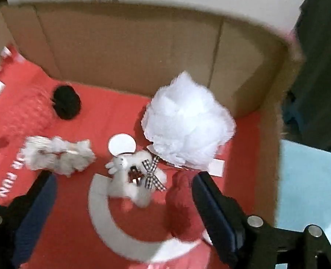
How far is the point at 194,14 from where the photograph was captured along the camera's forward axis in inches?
7.19

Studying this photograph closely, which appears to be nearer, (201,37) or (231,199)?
(231,199)

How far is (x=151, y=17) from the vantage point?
19.5 cm

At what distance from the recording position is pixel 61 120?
273mm

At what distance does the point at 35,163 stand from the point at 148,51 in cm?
16.7

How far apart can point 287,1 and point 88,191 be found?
3.640 ft

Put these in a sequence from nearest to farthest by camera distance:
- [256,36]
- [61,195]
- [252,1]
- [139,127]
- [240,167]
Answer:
[256,36]
[61,195]
[240,167]
[139,127]
[252,1]

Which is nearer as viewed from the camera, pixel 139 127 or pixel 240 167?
pixel 240 167

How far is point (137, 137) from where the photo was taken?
0.877 ft

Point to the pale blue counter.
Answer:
(316,175)

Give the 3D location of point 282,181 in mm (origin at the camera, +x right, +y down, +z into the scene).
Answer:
(147, 59, 251)

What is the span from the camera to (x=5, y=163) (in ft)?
0.769

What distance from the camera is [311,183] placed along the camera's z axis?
0.249 meters

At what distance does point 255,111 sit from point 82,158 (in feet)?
0.681

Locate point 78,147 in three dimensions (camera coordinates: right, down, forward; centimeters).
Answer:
(-9.3, 1.5, 23.2)

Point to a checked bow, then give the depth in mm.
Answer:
(136, 175), 231 mm

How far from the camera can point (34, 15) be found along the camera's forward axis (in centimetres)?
21.3

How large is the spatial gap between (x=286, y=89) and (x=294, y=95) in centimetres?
94.7

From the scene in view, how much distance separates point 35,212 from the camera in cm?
7.6
